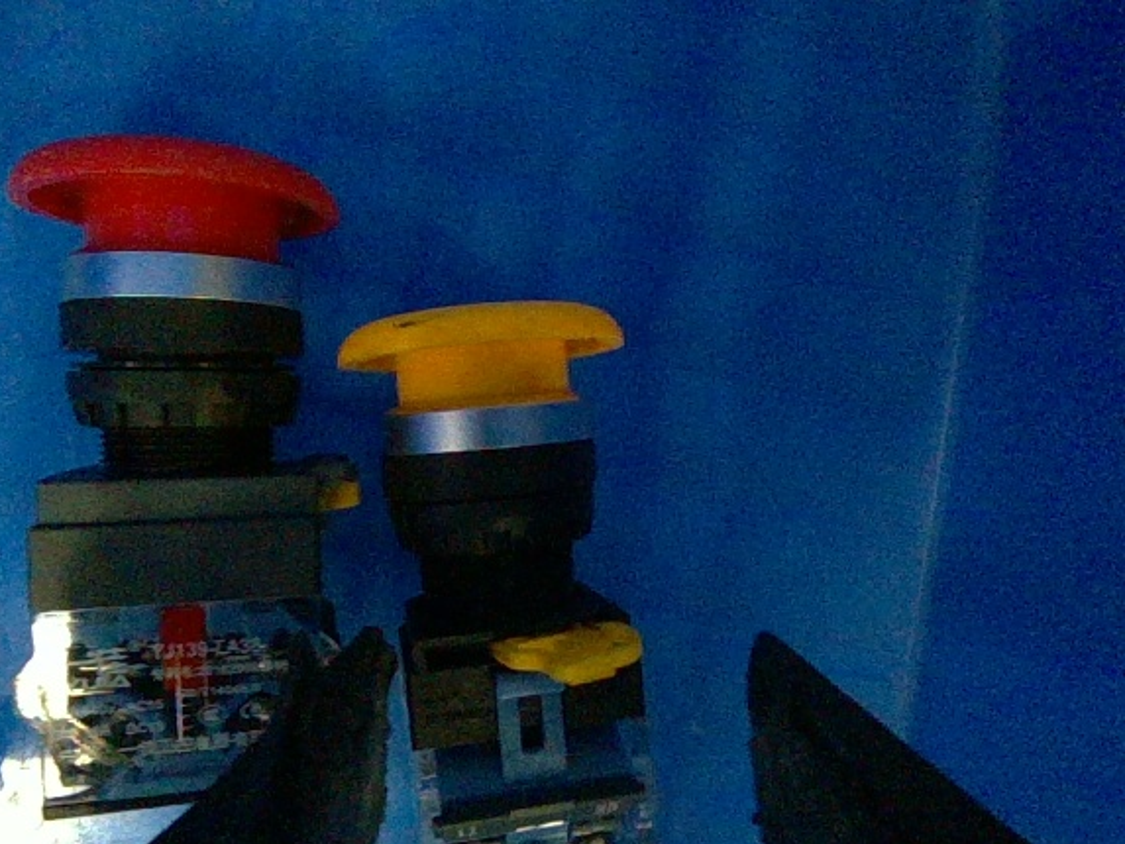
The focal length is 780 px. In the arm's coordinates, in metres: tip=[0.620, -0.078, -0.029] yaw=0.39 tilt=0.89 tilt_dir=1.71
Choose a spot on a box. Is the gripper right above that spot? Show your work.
Box: at (811, 295)
Going straight down, the gripper lands at: (551, 657)
Offset right in the picture ≈ 0.062 m
Offset up in the picture ≈ 0.077 m
Picture right, in the arm's axes = (cos(yaw), sin(yaw)) = (cos(0.39), sin(0.39)) = (0.925, 0.380)
Picture up, in the arm's axes = (-sin(yaw), cos(yaw)) = (-0.380, 0.925)
Move = offset right × picture right + offset up × picture up = 0.062 × (0.925, 0.380) + 0.077 × (-0.380, 0.925) = (0.028, 0.095) m
New position = tip + move = (0.620, -0.078) + (0.028, 0.095) = (0.648, 0.017) m
Distance to move = √(0.028² + 0.095²) = 0.099 m
Lined up (within 0.02 m)? 0.099 ≥ 0.02, so no
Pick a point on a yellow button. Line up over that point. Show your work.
Yellow button: at (487, 511)
Going straight down, the gripper lands at: (551, 657)
Offset right in the picture ≈ -0.009 m
Offset up in the picture ≈ 0.020 m
Picture right, in the arm's axes = (cos(yaw), sin(yaw)) = (cos(0.39), sin(0.39)) = (0.925, 0.380)
Picture up, in the arm's axes = (-sin(yaw), cos(yaw)) = (-0.380, 0.925)
Move = offset right × picture right + offset up × picture up = -0.009 × (0.925, 0.380) + 0.020 × (-0.380, 0.925) = (-0.016, 0.015) m
New position = tip + move = (0.620, -0.078) + (-0.016, 0.015) = (0.604, -0.063) m
Distance to move = √((-0.016)² + 0.015²) = 0.022 m
Already lined up (within 0.02 m)? 0.022 ≥ 0.02, so no
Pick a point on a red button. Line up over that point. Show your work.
Red button: at (173, 393)
Going straight down, the gripper lands at: (551, 657)
Offset right in the picture ≈ -0.051 m
Offset up in the picture ≈ 0.031 m
Picture right, in the arm's axes = (cos(yaw), sin(yaw)) = (cos(0.39), sin(0.39)) = (0.925, 0.380)
Picture up, in the arm's axes = (-sin(yaw), cos(yaw)) = (-0.380, 0.925)
Move = offset right × picture right + offset up × picture up = -0.051 × (0.925, 0.380) + 0.031 × (-0.380, 0.925) = (-0.059, 0.009) m
New position = tip + move = (0.620, -0.078) + (-0.059, 0.009) = (0.561, -0.069) m
Distance to move = √((-0.059)² + 0.009²) = 0.060 m
Already lined up (within 0.02 m)? 0.060 ≥ 0.02, so no
